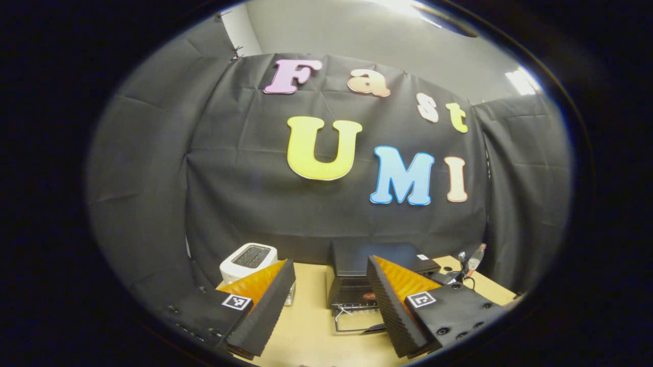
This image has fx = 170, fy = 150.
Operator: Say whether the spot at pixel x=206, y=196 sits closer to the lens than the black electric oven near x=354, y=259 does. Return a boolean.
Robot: false
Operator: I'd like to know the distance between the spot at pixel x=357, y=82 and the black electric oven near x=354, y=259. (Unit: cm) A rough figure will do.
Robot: Close to 97 cm.
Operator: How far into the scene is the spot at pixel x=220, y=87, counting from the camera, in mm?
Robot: The camera is 590 mm from the spot at pixel x=220, y=87.
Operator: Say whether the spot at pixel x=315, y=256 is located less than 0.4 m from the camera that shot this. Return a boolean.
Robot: false
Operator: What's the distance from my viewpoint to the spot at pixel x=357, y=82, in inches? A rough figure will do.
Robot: 29 in, roughly.
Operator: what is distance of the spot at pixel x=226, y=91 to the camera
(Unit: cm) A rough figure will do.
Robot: Around 61 cm.
